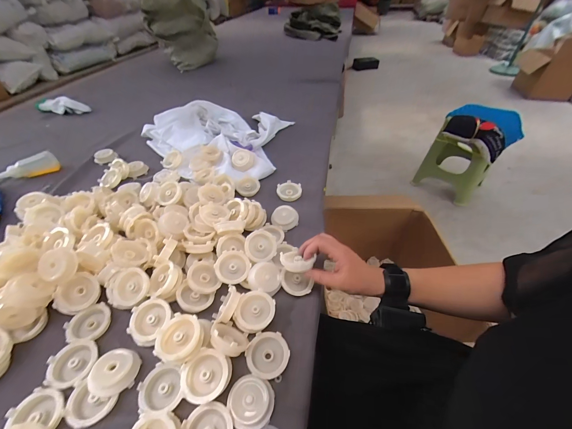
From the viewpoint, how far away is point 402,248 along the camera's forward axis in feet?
3.654

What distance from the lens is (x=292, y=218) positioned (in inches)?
18.79

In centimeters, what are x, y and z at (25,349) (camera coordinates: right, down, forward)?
(-36.4, 18.9, 34.1)

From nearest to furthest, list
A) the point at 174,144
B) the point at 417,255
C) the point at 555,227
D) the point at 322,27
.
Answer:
the point at 174,144 < the point at 417,255 < the point at 555,227 < the point at 322,27

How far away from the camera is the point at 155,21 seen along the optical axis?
1267 millimetres

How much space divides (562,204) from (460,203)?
19.52 inches

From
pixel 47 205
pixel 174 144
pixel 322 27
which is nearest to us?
pixel 47 205

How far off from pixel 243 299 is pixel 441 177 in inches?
66.61

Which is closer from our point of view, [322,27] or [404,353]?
[404,353]

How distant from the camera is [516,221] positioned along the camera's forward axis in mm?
1361

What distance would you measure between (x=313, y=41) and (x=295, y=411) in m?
2.143

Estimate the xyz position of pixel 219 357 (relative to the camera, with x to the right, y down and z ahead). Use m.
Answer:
(-0.082, 0.177, 0.302)

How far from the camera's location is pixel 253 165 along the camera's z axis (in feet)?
1.951

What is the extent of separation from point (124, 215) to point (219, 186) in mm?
182

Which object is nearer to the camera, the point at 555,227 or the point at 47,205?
the point at 47,205

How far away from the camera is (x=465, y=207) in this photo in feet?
4.883

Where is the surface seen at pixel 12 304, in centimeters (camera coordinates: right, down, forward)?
(-36.7, 12.0, 32.9)

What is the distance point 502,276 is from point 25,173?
39.76 inches

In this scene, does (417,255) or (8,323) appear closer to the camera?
(8,323)

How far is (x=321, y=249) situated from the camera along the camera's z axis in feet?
1.178

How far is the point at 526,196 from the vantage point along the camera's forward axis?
1.471 metres

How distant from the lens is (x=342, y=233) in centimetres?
107.8

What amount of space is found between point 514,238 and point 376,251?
82.6 cm
